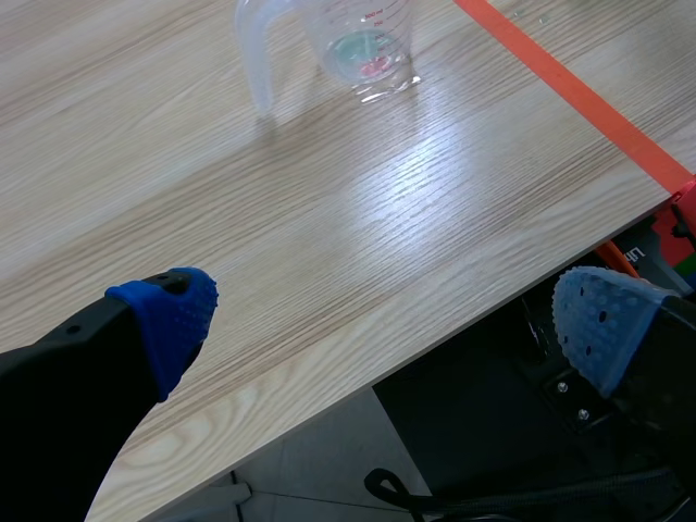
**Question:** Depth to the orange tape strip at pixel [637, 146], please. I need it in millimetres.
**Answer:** 276mm

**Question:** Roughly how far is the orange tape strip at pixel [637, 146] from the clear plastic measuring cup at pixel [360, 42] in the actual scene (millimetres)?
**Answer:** 198mm

